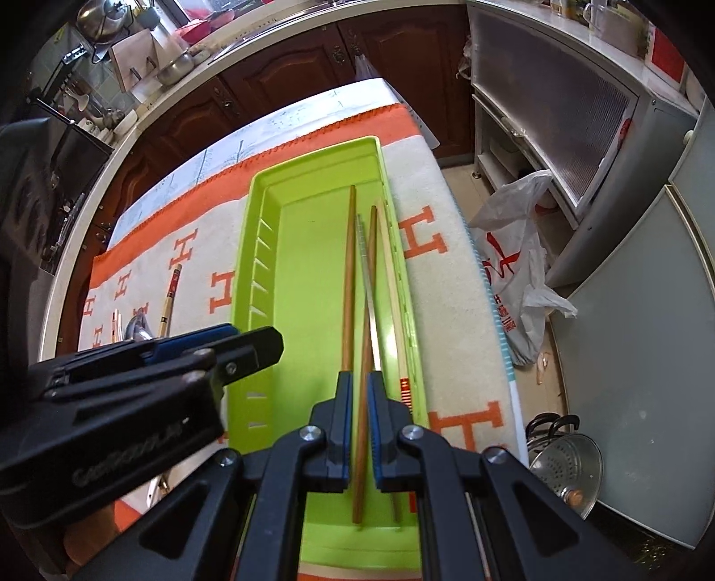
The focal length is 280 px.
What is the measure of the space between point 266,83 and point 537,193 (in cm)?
76.8

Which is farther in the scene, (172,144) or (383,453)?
(172,144)

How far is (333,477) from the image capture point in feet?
0.207

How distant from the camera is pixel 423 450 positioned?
0.069 m

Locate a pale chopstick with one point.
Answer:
[391, 277]

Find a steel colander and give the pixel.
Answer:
(563, 465)

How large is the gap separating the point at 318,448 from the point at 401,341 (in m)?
0.105

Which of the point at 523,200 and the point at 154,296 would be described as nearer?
the point at 154,296

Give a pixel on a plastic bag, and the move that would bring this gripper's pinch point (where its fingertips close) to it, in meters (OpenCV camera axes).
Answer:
[513,277], offset (0.393, -0.111, 0.482)

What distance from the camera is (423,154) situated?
0.213 metres

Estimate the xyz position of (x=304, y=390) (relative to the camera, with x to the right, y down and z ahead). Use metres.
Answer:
(-0.037, 0.057, 0.178)

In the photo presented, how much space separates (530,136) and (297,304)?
622 mm

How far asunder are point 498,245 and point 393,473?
0.699 m

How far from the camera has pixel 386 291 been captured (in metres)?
0.185

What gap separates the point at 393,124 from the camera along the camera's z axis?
0.789 feet

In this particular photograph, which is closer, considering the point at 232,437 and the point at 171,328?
the point at 232,437

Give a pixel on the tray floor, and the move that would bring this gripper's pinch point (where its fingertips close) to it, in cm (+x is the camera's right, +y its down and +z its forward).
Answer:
(309,277), offset (-3.9, -5.9, 7.7)

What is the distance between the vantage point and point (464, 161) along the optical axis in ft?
3.063

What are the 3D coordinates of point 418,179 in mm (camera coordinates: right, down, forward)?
(50, -106, 206)

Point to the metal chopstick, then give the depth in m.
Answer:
[361, 241], 0.204 m

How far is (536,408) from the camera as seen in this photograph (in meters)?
0.632

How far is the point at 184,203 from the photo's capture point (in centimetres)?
31.4
